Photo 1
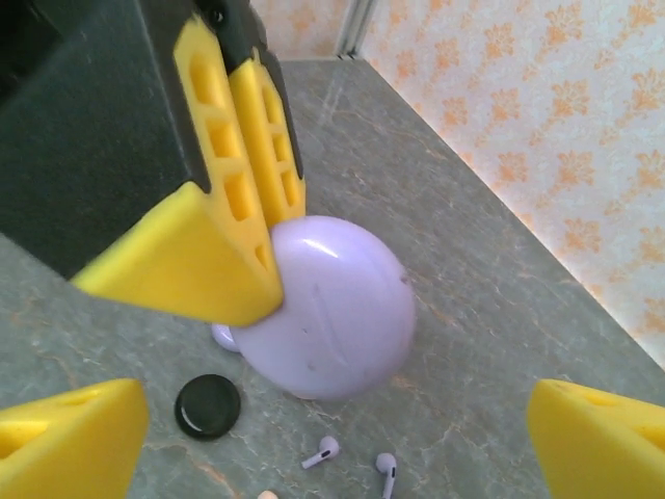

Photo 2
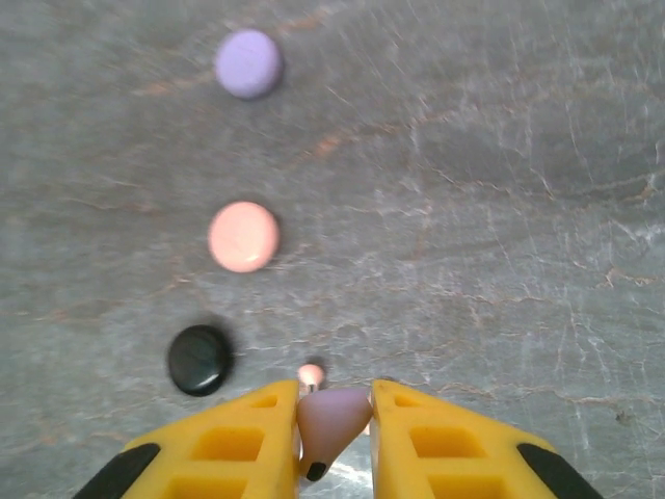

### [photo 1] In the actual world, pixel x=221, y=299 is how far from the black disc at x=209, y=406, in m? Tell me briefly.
0.254 m

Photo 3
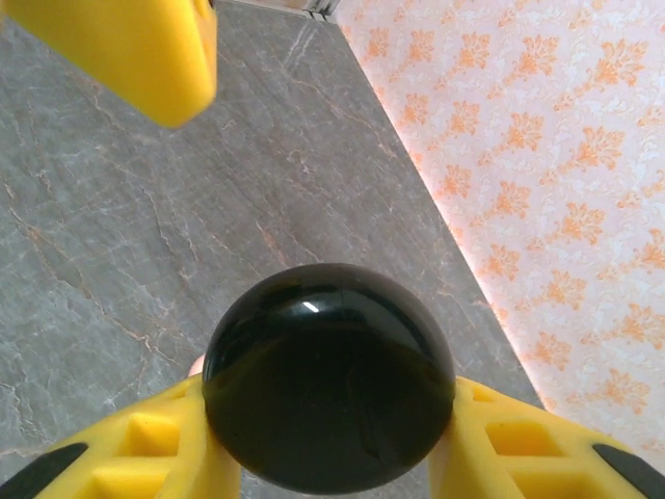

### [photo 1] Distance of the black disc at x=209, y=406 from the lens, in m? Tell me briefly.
Estimated at 0.308 m.

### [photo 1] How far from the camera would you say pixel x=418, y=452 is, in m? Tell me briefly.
0.351 m, roughly.

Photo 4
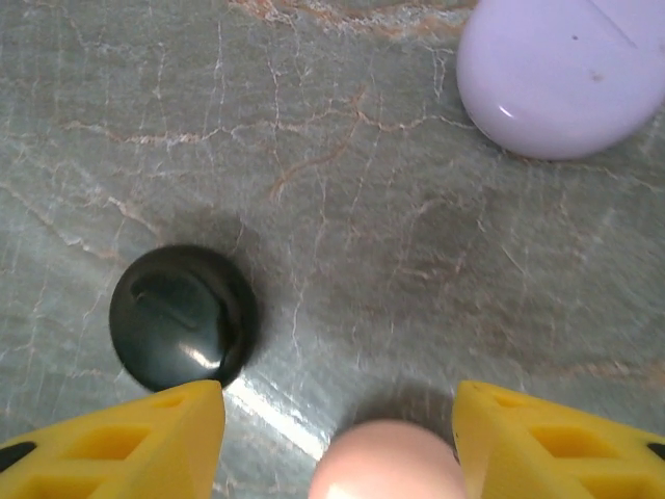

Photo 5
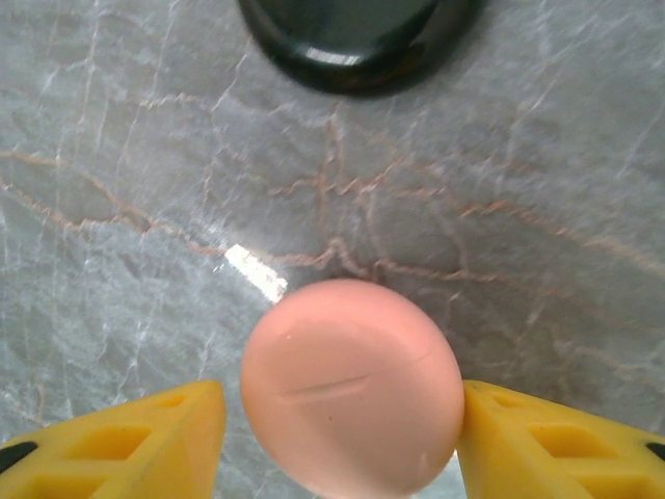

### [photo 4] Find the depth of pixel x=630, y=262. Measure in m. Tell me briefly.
Estimated at 0.108 m.

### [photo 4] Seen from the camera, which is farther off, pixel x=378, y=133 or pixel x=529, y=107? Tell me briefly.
Pixel x=378, y=133 is the farther one.

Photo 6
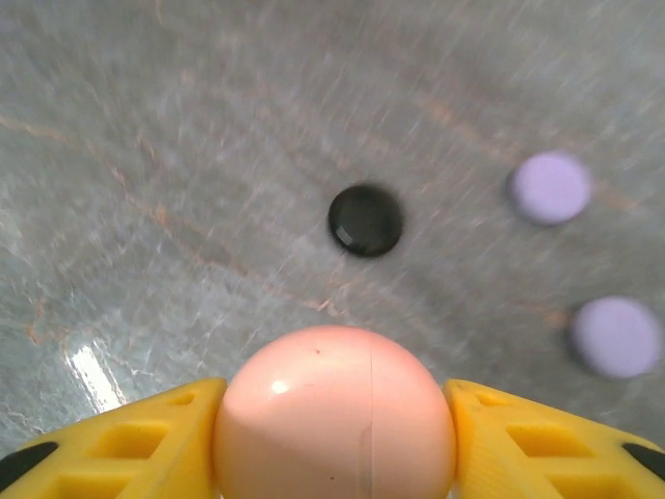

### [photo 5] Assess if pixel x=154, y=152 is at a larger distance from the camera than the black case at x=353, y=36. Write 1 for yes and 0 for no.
1

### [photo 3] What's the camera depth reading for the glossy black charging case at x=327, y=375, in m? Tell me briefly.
It's 0.071 m away.

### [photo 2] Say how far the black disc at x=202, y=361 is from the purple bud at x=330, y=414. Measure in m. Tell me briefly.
Approximately 0.216 m.

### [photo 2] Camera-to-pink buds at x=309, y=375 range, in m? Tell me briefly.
The pink buds at x=309, y=375 sit about 0.262 m away.

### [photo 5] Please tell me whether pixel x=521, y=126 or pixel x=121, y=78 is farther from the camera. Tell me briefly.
Probably pixel x=121, y=78.

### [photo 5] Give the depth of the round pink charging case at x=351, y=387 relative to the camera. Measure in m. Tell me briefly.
0.078 m, roughly.

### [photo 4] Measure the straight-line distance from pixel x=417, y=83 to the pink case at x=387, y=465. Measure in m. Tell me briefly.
Approximately 0.107 m.

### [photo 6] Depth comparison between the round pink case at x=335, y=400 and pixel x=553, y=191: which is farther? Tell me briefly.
Probably pixel x=553, y=191.

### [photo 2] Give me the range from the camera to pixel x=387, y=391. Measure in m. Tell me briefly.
0.082 m from the camera.

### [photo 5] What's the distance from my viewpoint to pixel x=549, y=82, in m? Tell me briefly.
The camera is 0.077 m from pixel x=549, y=82.

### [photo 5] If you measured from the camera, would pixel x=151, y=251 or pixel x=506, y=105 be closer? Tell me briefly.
pixel x=506, y=105

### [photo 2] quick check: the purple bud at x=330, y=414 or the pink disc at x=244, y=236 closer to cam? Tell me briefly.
That would be the purple bud.

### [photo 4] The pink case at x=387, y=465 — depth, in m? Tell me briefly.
Roughly 0.108 m from the viewpoint.

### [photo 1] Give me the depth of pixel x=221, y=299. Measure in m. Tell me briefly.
That's 0.090 m.

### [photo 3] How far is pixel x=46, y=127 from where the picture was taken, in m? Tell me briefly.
0.374 m, roughly.

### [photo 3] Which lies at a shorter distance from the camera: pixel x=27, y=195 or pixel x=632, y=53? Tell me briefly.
Pixel x=27, y=195, it seems.

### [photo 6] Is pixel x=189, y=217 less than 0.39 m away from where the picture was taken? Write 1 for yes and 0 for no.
1

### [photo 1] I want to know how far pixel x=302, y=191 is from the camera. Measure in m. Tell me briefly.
Estimated at 0.128 m.

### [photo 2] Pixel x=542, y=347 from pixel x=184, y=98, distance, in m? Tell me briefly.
Straight line: 0.317 m.

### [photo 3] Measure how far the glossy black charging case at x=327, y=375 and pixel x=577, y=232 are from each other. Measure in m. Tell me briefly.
Close to 0.555 m.

